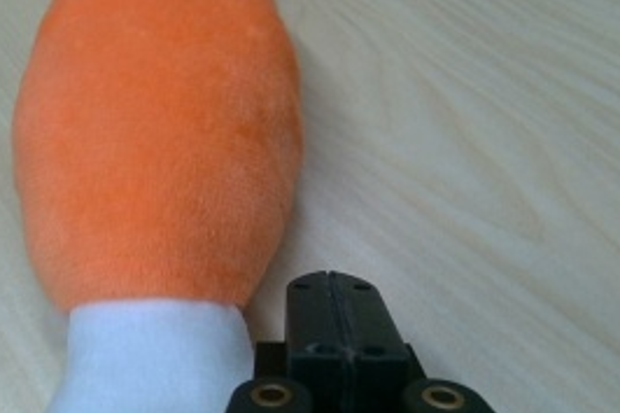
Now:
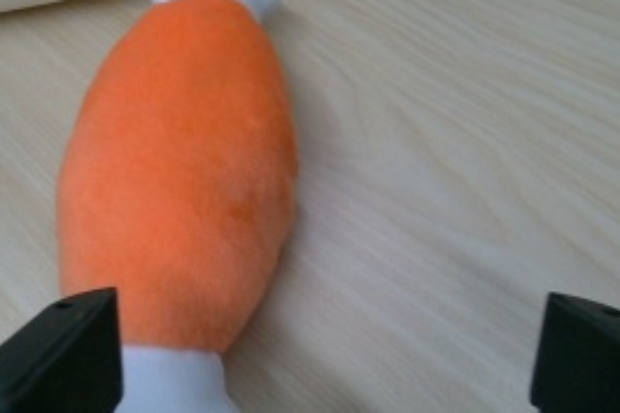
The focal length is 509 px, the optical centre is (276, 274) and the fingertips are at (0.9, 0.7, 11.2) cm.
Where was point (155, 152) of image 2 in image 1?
[139, 64]
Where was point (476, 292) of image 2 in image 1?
[503, 294]
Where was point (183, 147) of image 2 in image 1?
[174, 57]
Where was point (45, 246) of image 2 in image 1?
[3, 193]
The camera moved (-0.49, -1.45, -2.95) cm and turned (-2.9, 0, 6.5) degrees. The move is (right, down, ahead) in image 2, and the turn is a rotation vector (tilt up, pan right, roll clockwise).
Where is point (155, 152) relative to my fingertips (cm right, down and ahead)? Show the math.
Match in image 1: (139, 64)
Lens distortion: small
Corrected for the turn = (139, 64) rotated by (2.9, 0, -6.5) degrees = (111, 51)
Parallax in y = 51 − 152 = -101 px
Pixels from centre = 51 − 274 = -223 px
Depth = (focal length × move down − pixels from centre × move ahead) ÷ parallax = (509 × (-1.45) − (-223) × (-2.95)) ÷ (-101) = (-738.05 − 657.85) ÷ (-101) = -1395.9 ÷ (-101) = 13.8 cm
Right of the camera = (x − centre x) × depth ÷ focal length = (155 − 276) × 13.8 ÷ 509 = -3.3 cm
Down from the camera = (y − centre y) × depth ÷ focal length = (152 − 274) × 13.8 ÷ 509 = -3.3 cm
From the fingertips = (right, down, depth) − fingertips = (-3.3, -3.3, 13.8) − (0.9, 0.7, 11.2) = (-4.2, -4.0, 2.6) cm
Would closing now pinch that exact spot? no
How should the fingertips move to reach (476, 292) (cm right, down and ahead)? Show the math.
Match in image 1: (503, 294)
Lens distortion: small
Corrected for the turn = (503, 294) rotated by (2.9, 0, -6.5) degrees = (502, 242)
Parallax in y = 242 − 292 = -50 px
Pixels from centre = 242 − 274 = -32 px
Depth = (focal length × move down − pixels from centre × move ahead) ÷ parallax = (509 × (-1.45) − (-32) × (-2.95)) ÷ (-50) = (-738.05 − 94.4) ÷ (-50) = -832.45 ÷ (-50) = 16.6 cm
Right of the camera = (x − centre x) × depth ÷ focal length = (476 − 276) × 16.6 ÷ 509 = 6.5 cm
Down from the camera = (y − centre y) × depth ÷ focal length = (292 − 274) × 16.6 ÷ 509 = 0.6 cm
From the fingertips = (right, down, depth) − fingertips = (6.5, 0.6, 16.6) − (0.9, 0.7, 11.2) = (5.6, -0.1, 5.4) cm
Would closing now pinch that exact spot? no
